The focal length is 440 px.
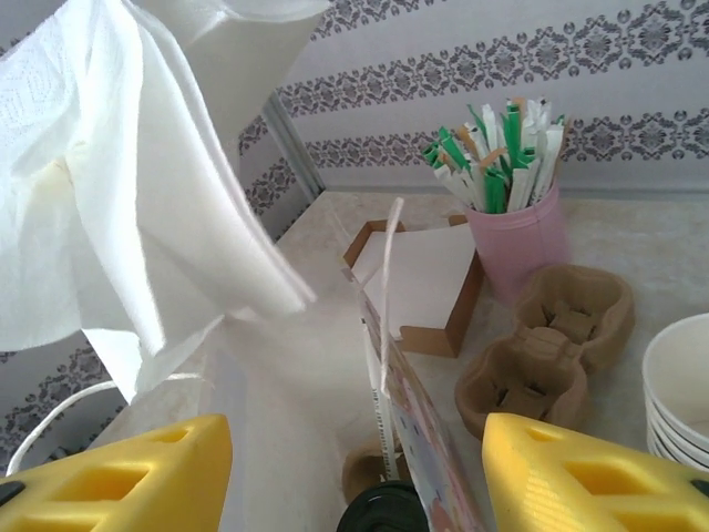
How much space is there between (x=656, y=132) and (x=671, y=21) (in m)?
0.14

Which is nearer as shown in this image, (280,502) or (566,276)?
(280,502)

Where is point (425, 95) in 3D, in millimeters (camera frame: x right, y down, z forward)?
(119, -293, 729)

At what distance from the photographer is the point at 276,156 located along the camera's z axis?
0.99 m

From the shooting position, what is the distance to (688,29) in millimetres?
481

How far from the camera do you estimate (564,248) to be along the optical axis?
0.51 metres

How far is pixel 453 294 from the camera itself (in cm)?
55.4

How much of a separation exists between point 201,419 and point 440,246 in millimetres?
566

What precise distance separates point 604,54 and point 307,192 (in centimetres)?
68.0

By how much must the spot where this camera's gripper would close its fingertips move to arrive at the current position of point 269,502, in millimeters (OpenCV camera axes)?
(-60, 127, 209)

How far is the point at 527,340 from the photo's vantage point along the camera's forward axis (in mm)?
429

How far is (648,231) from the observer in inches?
21.95

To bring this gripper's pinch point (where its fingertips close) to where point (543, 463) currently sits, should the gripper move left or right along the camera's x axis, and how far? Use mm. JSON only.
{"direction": "right", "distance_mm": 29}

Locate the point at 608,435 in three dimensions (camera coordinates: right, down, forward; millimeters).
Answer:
(240, 155, 408)

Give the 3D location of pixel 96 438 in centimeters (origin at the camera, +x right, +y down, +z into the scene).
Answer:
(-42.3, 27.5, 70.7)

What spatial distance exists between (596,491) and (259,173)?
95.8cm

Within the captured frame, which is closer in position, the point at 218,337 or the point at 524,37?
the point at 218,337

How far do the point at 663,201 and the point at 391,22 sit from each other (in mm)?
469

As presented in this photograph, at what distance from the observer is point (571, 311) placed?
477mm

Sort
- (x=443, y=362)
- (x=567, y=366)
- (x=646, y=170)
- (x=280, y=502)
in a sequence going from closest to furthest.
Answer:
(x=280, y=502) < (x=567, y=366) < (x=443, y=362) < (x=646, y=170)

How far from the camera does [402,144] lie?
83.4 cm

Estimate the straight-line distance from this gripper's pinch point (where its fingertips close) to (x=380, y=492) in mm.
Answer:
261

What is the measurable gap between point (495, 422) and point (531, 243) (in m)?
0.43

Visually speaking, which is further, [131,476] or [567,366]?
[567,366]

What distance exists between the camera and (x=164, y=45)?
12.4 centimetres

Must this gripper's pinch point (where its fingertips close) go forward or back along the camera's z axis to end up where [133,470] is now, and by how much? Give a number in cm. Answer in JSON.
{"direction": "back", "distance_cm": 2.2}

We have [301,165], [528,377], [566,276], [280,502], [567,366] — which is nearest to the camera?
[280,502]
